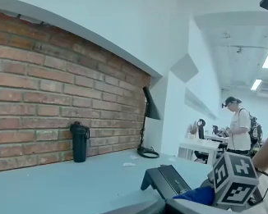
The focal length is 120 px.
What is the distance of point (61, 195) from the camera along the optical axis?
0.325m

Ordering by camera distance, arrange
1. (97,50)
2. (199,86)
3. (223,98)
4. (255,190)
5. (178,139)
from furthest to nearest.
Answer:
1. (223,98)
2. (199,86)
3. (178,139)
4. (97,50)
5. (255,190)

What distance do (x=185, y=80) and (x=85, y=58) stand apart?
988mm

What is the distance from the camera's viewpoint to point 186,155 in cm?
198.5

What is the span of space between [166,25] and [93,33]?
0.794 m

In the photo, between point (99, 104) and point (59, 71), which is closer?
point (59, 71)

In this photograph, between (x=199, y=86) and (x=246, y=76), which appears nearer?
(x=199, y=86)

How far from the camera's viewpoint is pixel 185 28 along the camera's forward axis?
1.032 meters

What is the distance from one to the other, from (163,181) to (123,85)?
0.754m

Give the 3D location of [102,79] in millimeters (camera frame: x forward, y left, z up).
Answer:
(824, 202, 180)

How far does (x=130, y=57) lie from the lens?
0.848 m

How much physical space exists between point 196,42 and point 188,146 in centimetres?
126.8

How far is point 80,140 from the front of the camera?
63.8cm

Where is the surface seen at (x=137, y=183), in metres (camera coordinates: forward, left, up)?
(0.446, -0.003, -0.308)

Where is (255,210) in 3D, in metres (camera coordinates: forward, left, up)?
(0.748, -1.555, -1.312)

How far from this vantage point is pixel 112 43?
71.1 cm

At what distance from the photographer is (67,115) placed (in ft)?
2.159

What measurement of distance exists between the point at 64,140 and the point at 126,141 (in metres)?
0.472

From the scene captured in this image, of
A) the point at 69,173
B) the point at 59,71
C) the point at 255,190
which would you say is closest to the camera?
the point at 255,190

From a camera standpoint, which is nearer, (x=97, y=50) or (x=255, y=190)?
(x=255, y=190)

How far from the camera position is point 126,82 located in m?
0.972

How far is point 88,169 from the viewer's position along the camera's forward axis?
1.809ft

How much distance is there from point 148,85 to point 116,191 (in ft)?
3.138
